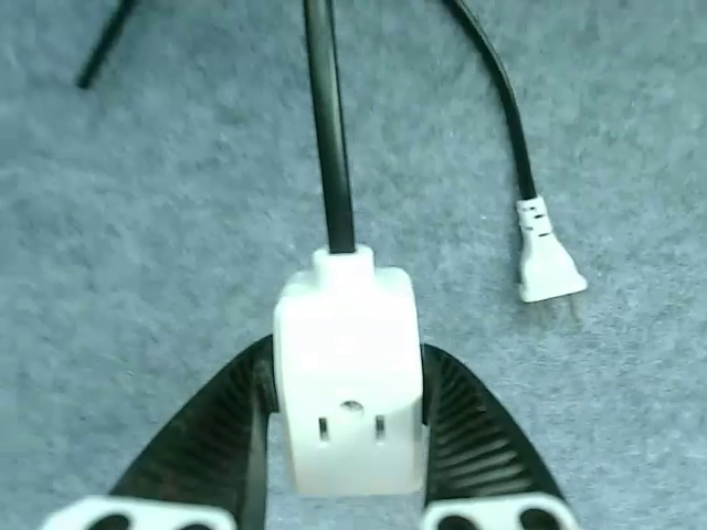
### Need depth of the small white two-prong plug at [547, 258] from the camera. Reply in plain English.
Somewhere near 7.6 inches.

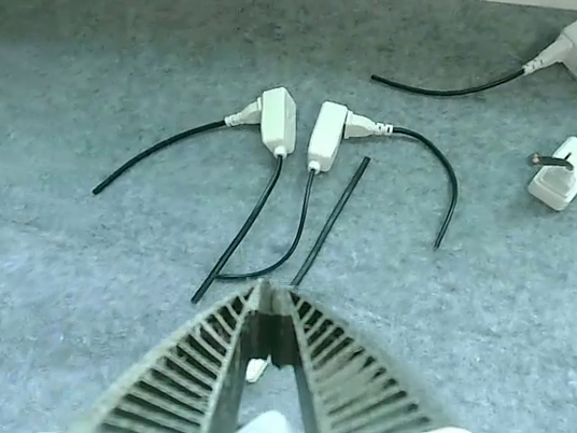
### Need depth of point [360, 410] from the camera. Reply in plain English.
Somewhere near 3.5 inches.

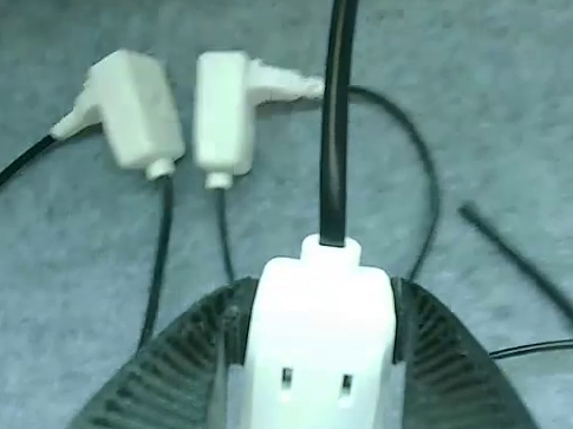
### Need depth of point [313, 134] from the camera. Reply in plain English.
Somewhere near 10.0 inches.

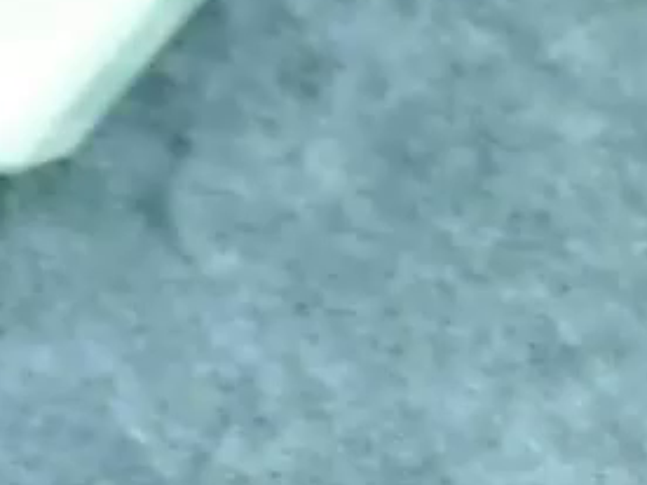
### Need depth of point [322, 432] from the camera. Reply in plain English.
Somewhere near 5.8 inches.

